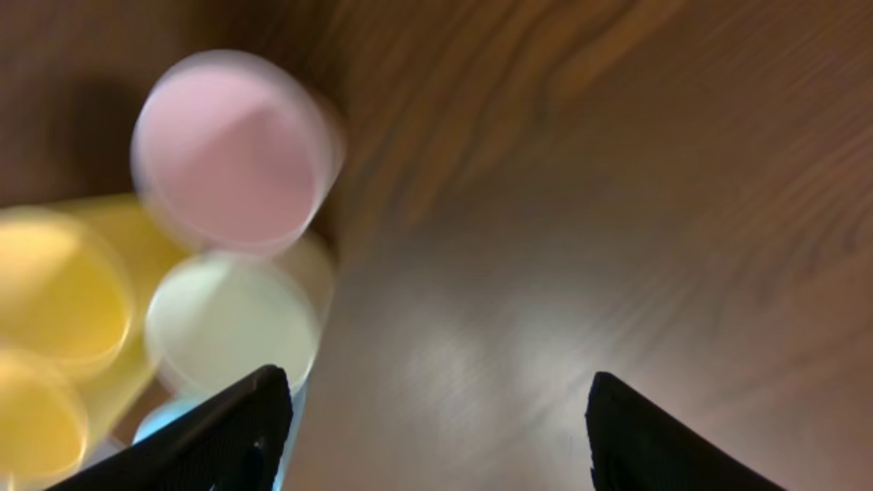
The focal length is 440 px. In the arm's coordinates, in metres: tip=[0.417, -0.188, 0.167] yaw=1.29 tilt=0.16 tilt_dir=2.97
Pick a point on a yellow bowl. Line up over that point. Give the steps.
Yellow bowl: at (64, 292)
Where the gripper would land: (439, 224)
Error right in the picture: about -0.174 m
Error up in the picture: about -0.019 m
Picture right, in the arm's axes = (cos(yaw), sin(yaw)) = (cos(1.29), sin(1.29)) = (0.277, 0.961)
Picture up, in the arm's axes = (-sin(yaw), cos(yaw)) = (-0.961, 0.277)
Move = error right * picture right + error up * picture up = -0.174 * (0.277, 0.961) + (-0.019) * (-0.961, 0.277) = (-0.030, -0.172) m
New position = tip + move = (0.417, -0.188) + (-0.030, -0.172) = (0.387, -0.360) m
Distance to move = sqrt((-0.030)^2 + (-0.172)^2) = 0.175 m
Lined up before moving (within 0.02 m)? 0.175 >= 0.02, so no
